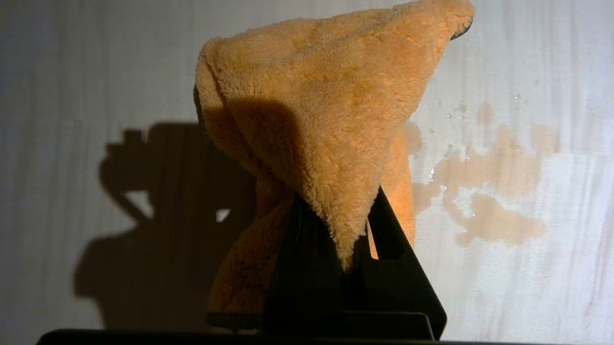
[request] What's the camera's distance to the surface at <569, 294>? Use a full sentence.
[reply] From where the picture was taken, the surface at <569, 294> is about 8.7 in away.
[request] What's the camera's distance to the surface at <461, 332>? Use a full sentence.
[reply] From where the picture was taken, the surface at <461, 332> is about 8.0 in away.
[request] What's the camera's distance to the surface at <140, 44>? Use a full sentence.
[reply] From where the picture was taken, the surface at <140, 44> is about 6.3 in away.
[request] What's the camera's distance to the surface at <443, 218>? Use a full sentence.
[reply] From where the picture was taken, the surface at <443, 218> is about 7.8 in away.
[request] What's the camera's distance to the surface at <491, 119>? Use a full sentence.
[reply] From where the picture was taken, the surface at <491, 119> is about 7.9 in away.
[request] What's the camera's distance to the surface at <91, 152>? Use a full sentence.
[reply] From where the picture was taken, the surface at <91, 152> is about 6.3 in away.
